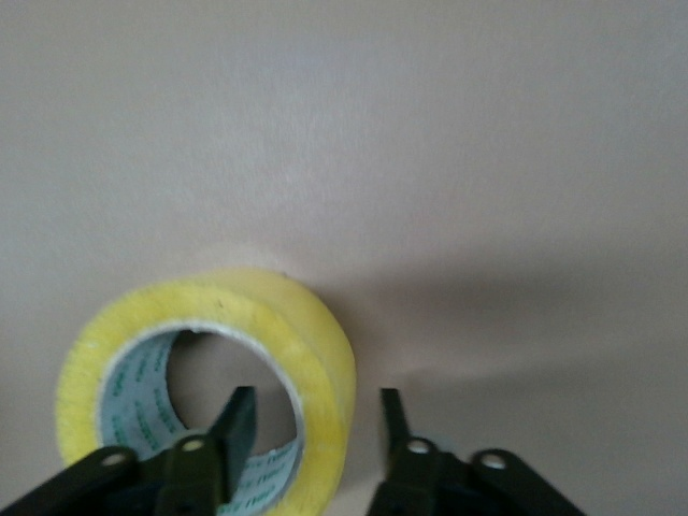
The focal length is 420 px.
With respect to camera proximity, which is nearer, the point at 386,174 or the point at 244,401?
the point at 244,401

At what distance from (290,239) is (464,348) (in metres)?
0.097

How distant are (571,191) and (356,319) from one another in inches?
4.45

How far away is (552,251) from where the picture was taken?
186mm

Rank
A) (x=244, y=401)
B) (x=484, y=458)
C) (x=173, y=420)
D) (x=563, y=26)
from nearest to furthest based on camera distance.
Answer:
(x=484, y=458)
(x=244, y=401)
(x=563, y=26)
(x=173, y=420)

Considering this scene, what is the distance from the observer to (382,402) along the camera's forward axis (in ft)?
0.476

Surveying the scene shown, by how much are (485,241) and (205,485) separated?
148 mm

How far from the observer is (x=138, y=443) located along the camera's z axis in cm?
17.6

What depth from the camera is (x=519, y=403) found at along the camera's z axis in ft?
0.630

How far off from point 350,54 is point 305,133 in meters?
0.042

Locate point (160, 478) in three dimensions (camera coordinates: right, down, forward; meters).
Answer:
(-0.048, 0.057, 0.107)

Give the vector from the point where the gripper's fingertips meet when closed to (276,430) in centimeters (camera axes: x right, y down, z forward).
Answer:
(-2.4, 2.6, 4.5)

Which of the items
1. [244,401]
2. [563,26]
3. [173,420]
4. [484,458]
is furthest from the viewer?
[173,420]

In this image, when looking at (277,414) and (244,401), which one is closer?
(244,401)

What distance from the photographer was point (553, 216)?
185 millimetres

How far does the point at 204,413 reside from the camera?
0.213m

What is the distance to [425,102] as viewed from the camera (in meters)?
0.189

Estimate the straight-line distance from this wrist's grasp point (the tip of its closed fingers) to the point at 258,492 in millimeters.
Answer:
39

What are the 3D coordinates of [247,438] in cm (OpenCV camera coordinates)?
(-3.6, 6.5, 15.0)

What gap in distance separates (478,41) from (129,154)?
17.7cm

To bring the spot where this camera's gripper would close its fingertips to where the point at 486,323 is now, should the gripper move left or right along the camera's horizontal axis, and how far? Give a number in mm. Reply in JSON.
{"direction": "right", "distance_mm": 75}

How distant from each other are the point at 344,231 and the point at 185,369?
10.8 cm

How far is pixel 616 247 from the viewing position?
0.598 feet

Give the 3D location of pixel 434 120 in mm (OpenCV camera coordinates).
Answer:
(40, -63, 189)

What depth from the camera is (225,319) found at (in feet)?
0.474

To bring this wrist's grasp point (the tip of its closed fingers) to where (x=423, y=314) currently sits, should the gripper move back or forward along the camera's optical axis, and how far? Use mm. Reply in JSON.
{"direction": "forward", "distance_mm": 32}

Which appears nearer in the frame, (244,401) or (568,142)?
(244,401)
